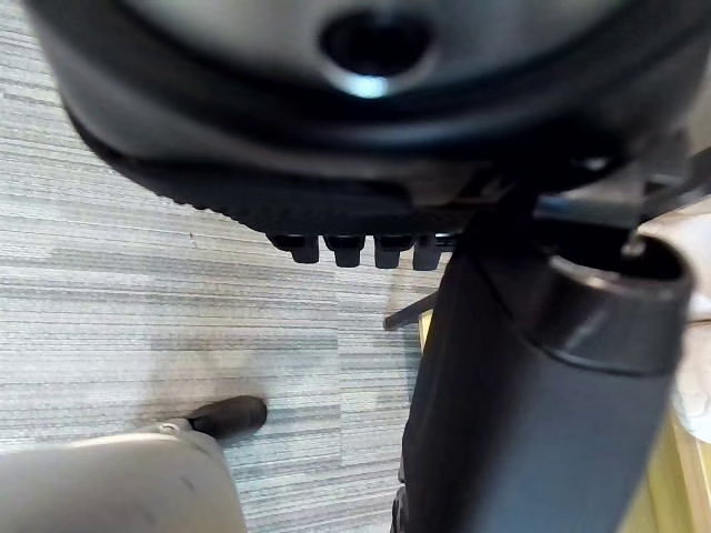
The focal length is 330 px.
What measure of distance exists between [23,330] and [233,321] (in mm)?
263

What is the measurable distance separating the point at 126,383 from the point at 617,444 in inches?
22.99

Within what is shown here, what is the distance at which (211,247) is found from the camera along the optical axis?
552mm

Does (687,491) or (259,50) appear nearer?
(259,50)

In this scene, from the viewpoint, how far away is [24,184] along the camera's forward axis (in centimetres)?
47.4

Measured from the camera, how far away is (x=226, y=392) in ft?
1.69

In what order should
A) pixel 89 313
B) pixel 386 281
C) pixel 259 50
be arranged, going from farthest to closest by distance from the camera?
pixel 386 281
pixel 89 313
pixel 259 50

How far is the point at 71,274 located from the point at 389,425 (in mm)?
552

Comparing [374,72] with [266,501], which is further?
[266,501]

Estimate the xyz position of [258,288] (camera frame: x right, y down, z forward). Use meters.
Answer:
(-0.190, 0.007, 0.566)

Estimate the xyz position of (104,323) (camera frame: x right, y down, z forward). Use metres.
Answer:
(-0.379, 0.057, 0.476)

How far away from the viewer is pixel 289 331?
57.0cm

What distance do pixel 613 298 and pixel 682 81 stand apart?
0.03 metres

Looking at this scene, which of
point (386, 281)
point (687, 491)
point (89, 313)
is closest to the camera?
point (687, 491)

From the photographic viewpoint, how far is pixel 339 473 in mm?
552

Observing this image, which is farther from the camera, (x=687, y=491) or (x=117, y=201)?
(x=117, y=201)

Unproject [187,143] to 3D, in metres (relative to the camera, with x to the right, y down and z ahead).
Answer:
(-0.024, -0.018, 0.043)

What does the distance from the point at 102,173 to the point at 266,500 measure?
563mm

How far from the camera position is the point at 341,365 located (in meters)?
0.59

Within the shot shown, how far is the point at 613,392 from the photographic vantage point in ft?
0.13

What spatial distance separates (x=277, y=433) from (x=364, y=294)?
0.28 m

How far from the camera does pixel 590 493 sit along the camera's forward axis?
0.04 metres

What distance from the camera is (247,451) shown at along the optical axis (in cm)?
51.0
